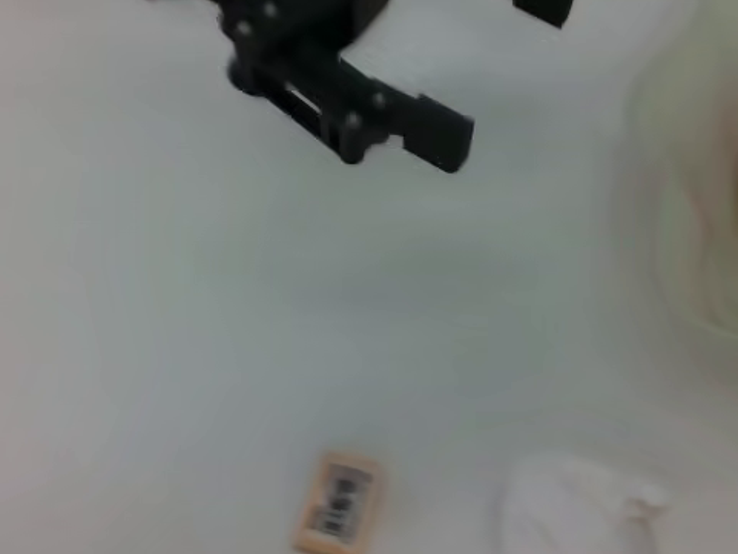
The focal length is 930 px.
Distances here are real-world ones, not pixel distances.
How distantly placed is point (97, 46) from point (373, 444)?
0.759 ft

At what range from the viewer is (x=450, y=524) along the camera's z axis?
309 mm

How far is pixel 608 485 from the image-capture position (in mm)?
313

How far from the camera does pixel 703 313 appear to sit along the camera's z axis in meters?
0.343

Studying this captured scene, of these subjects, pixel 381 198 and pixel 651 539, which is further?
pixel 381 198

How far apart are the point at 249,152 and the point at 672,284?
18.0 cm

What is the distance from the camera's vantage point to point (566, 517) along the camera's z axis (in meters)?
0.309

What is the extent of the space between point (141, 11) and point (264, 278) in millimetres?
162

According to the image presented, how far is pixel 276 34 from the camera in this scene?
0.867 feet

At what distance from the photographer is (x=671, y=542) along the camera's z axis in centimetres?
30.3

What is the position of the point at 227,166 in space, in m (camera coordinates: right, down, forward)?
(-0.059, -0.046, 0.390)

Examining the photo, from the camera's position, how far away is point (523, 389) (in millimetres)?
332

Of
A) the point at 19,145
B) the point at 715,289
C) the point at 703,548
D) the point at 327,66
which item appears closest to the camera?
the point at 327,66

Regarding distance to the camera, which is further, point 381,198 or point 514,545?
point 381,198

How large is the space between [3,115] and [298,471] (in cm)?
21.2

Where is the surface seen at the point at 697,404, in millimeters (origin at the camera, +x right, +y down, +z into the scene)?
(116, 45, 326)

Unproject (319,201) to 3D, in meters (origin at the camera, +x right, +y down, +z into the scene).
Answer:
(-0.020, -0.031, 0.379)

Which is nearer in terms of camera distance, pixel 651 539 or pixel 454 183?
pixel 651 539

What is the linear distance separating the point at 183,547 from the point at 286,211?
0.136 meters

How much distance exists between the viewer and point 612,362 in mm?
336

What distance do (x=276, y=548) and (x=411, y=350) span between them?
0.276 feet

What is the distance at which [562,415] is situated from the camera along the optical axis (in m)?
0.326

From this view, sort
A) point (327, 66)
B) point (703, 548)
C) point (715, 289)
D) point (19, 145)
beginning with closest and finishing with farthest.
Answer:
point (327, 66)
point (703, 548)
point (715, 289)
point (19, 145)
